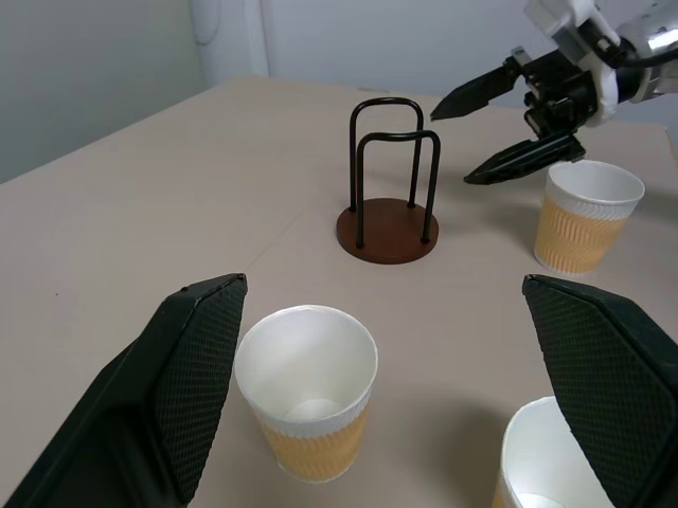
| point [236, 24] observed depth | 90.1 centimetres |
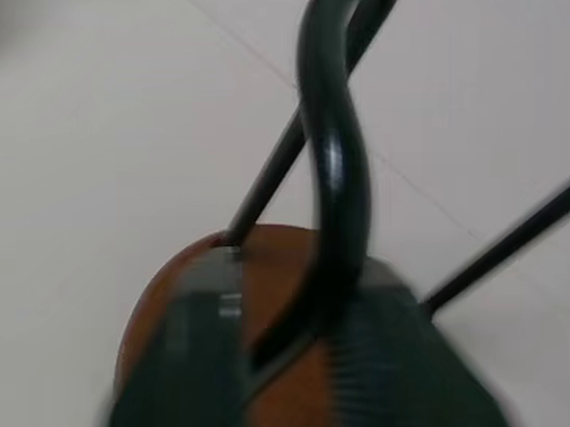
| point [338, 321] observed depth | 7.5 centimetres |
